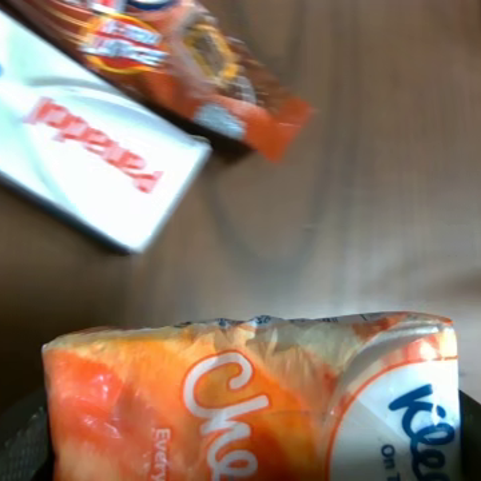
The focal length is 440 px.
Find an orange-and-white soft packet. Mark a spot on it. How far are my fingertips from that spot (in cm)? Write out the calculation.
Where the fingertips would meet: pixel (256, 394), depth ≈ 9.5 cm
Orange-and-white soft packet: pixel (265, 398), depth ≈ 7.2 cm
Ahead = object depth − fingertip depth = 7.2 − 9.5 = -2.3 cm
Right of the fingertips ≈ 0.2 cm
Down from the fingertips ≈ -0.7 cm
Total distance = √(ahead² + right² + down²) = √((-2.3)² + 0.2² + (-0.7)²) = 2.4 cm
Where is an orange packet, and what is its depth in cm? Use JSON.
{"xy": [152, 44], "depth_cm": 17.1}
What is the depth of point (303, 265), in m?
0.201
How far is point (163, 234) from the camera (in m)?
0.181
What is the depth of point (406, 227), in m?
0.225
